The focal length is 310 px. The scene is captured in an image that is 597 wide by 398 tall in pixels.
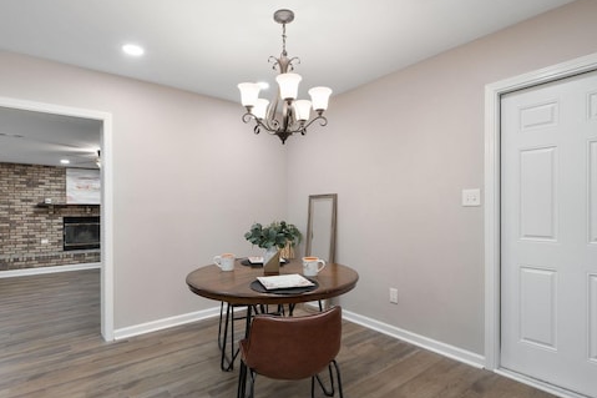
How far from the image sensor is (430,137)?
2711 millimetres

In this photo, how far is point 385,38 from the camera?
2.39 meters

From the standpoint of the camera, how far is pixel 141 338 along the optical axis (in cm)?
276

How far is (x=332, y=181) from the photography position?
355 cm

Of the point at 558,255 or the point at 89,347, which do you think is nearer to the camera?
the point at 558,255

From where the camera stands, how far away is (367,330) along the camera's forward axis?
10.1ft

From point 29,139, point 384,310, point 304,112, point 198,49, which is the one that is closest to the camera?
point 304,112

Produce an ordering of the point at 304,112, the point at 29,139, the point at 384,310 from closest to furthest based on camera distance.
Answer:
the point at 304,112 → the point at 384,310 → the point at 29,139

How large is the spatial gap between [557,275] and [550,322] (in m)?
0.32

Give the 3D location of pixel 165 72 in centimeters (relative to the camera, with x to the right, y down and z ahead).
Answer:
(-126, -117, 284)

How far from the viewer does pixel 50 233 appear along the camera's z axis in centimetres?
644

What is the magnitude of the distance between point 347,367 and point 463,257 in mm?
1241

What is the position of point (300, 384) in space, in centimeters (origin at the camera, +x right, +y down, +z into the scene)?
(1, 130, 211)

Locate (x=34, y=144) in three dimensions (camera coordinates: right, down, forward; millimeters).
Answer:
(-4182, -856, 4609)

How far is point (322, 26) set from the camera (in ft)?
7.25

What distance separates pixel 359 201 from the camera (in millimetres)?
3261

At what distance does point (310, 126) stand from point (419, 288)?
2134 millimetres

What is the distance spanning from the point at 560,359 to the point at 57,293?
583 cm

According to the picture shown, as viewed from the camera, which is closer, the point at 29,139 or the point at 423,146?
the point at 423,146

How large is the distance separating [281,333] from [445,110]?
7.34 feet

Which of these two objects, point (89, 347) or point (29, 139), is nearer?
point (89, 347)

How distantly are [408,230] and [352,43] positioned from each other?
5.36ft

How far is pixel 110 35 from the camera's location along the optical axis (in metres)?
2.20
